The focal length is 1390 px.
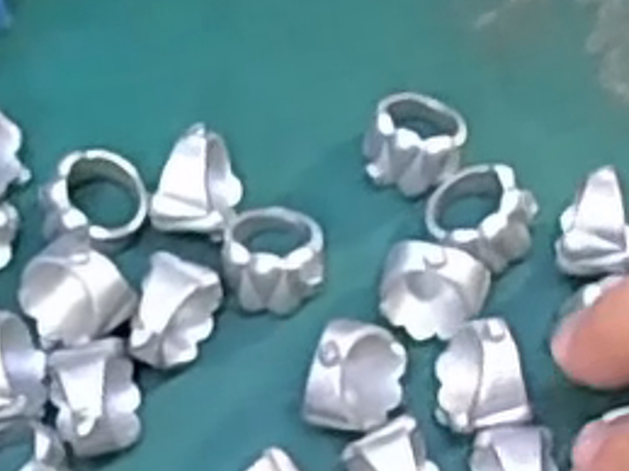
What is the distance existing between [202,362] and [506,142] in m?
0.08

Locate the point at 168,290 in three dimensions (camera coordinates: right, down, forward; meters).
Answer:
(-0.029, 0.011, 0.280)

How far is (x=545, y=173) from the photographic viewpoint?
0.988ft

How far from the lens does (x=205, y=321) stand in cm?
29.3

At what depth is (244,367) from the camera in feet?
0.96

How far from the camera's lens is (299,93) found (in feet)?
1.03

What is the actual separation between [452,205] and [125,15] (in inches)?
3.52

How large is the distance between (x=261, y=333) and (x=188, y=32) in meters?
0.07

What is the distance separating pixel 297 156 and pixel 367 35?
0.112 ft

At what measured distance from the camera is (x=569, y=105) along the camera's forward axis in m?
0.31

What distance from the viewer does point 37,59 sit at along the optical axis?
31.9cm

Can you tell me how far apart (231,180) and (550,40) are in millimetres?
81

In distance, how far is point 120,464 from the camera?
28.8cm

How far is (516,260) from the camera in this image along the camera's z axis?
0.969 ft

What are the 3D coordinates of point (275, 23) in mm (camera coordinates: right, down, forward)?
(-9, -49, 322)

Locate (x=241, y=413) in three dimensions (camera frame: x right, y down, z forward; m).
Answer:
(-0.015, 0.036, 0.290)

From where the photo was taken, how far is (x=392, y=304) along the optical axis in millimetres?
288
